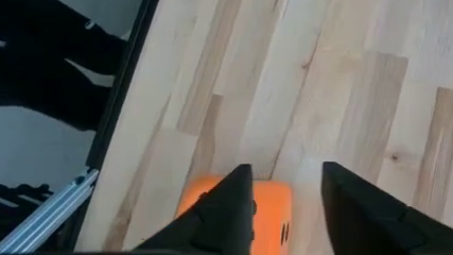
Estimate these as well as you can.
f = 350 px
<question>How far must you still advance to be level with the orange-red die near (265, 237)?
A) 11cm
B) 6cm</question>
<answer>A</answer>
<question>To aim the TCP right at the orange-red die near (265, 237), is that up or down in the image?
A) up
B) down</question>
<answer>B</answer>
